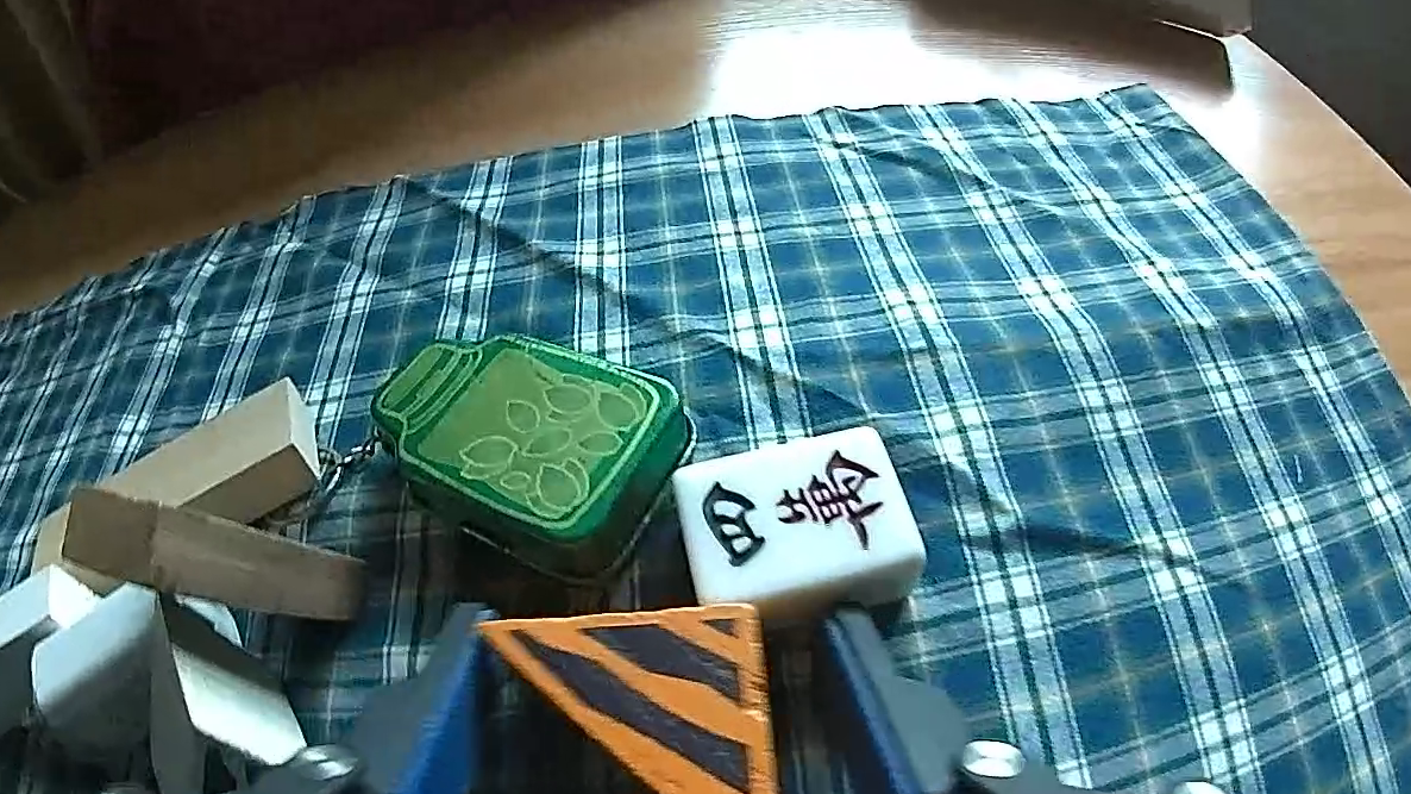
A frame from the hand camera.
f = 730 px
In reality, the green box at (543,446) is 41 millimeters wide.
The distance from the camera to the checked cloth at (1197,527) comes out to 124 millimeters.
